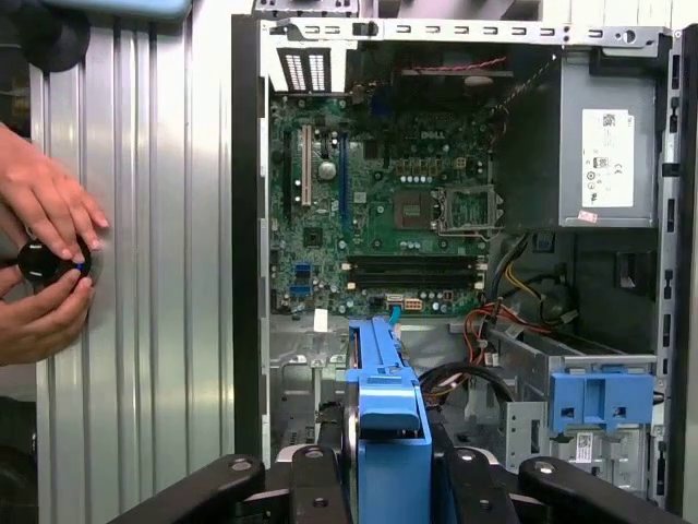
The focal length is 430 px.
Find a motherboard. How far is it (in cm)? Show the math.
Location: (386, 212)
Endpoints: (384, 116), (384, 311)
Span in the image = 311 − 116 = 195 px
Actual span ≈ 21.7 cm
Distance = focal length × actual span / span in the image = 430 × 21.7 / 195 = 47.9 cm
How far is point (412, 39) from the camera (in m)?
0.321
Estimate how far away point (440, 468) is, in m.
0.119
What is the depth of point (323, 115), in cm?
47.3
